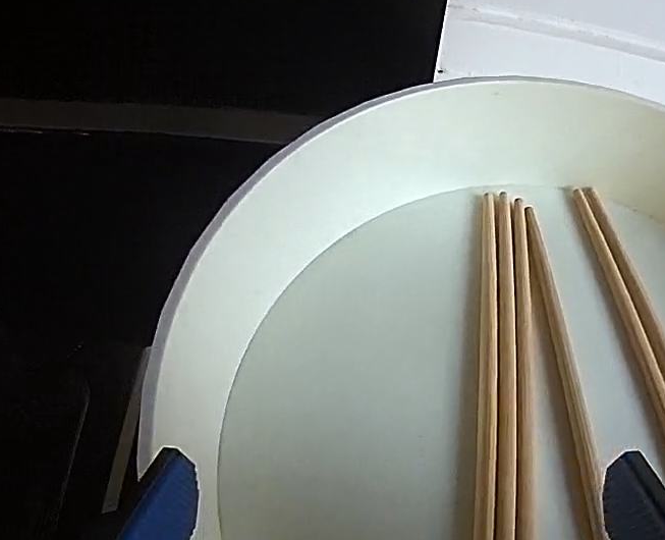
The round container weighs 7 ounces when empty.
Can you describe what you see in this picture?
Several plain wooden chopsticks lie in a round, pale container with raised sides, next to a dark surface, with the tips of my gripper at the bottom edge.

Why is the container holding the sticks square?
It isn't square; it's round.

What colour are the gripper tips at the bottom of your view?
They are dark blue.

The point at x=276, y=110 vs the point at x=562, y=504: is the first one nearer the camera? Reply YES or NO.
NO

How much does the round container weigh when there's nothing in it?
It weighs 7 ounces when empty.

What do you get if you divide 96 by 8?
12

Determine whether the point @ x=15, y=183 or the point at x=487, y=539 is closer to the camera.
point at x=487, y=539

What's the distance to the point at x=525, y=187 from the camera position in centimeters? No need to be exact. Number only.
28

